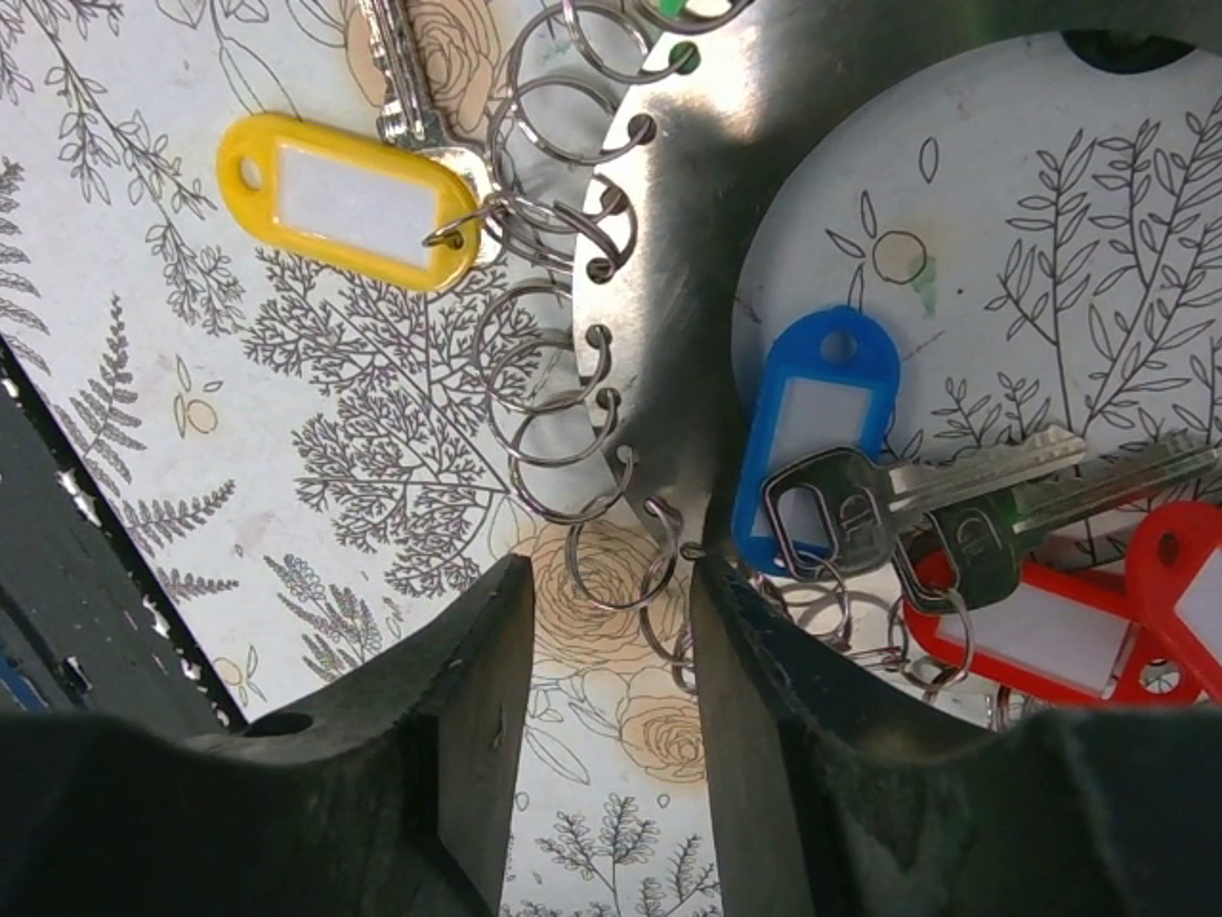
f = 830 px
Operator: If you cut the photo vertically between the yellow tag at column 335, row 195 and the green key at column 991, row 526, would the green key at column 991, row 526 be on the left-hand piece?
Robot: No
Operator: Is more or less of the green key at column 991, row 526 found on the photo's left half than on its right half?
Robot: Less
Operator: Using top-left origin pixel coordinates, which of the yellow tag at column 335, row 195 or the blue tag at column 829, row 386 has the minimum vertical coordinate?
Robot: The yellow tag
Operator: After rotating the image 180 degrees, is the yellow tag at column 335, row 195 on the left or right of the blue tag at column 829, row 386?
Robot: Right
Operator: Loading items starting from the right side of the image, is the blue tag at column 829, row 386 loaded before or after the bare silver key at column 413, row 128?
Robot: Before
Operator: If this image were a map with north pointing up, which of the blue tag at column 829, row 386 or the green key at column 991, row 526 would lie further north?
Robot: The blue tag
